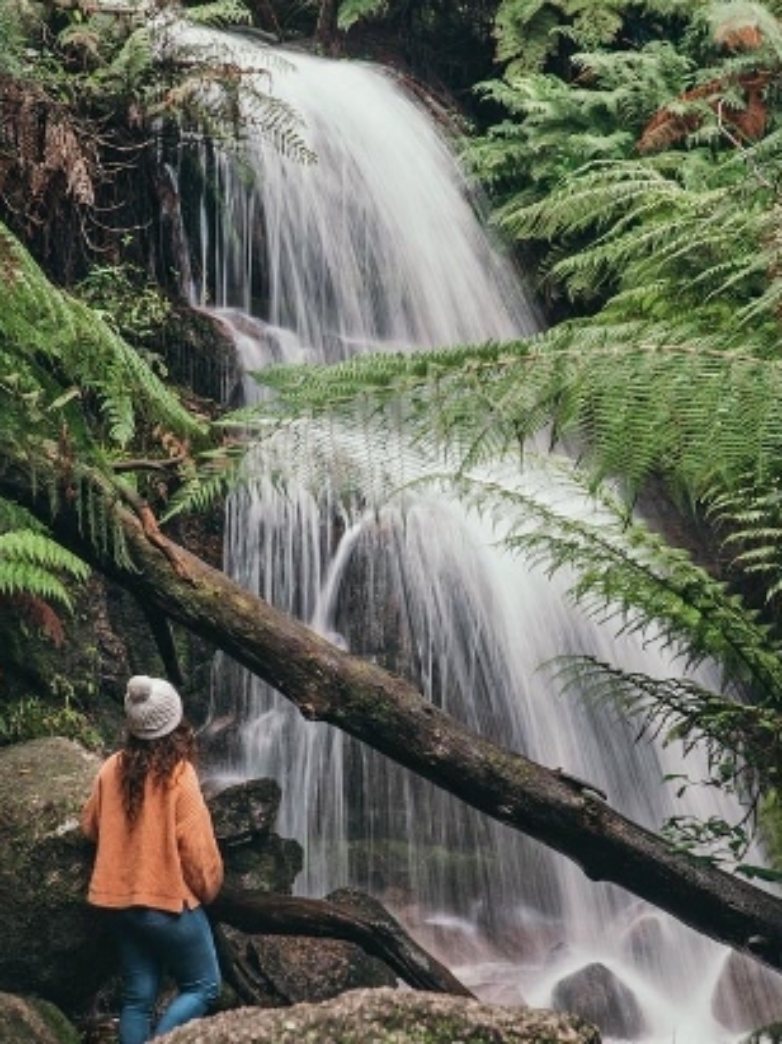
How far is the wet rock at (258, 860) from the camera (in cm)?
603.5
